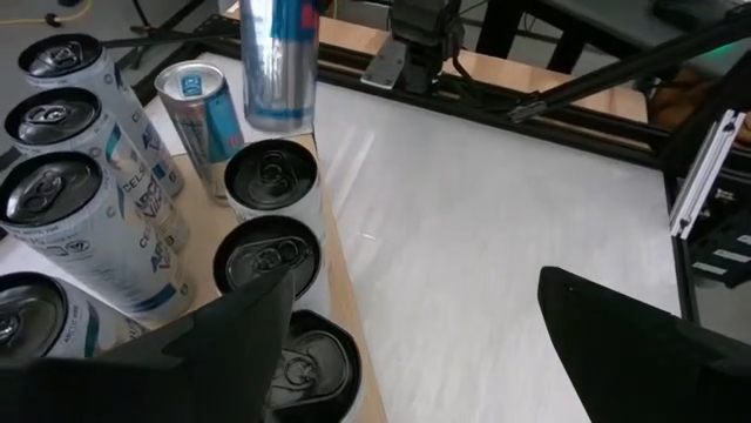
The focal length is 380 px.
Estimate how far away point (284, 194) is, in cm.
21.3
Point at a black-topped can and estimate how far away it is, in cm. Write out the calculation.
Position in the image: (272, 242)
Edges: (218, 246), (327, 271)
Apparent size = sqrt((327 - 218)^2 + (271 - 246)^2) = 112 px
Physical size: about 5.7 cm
Distance from the camera = focal length * physical size / apparent size = 380 * 5.7 / 112 = 19.3 cm
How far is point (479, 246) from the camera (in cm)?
43.6
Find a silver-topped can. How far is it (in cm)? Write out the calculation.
Position in the image: (191, 82)
Edges: (183, 142), (236, 117)
Apparent size = sqrt((236 - 183)^2 + (142 - 117)^2) = 59 px
Physical size: about 4.8 cm
Distance from the camera = focal length * physical size / apparent size = 380 * 4.8 / 59 = 30.9 cm
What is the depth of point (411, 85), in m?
0.552
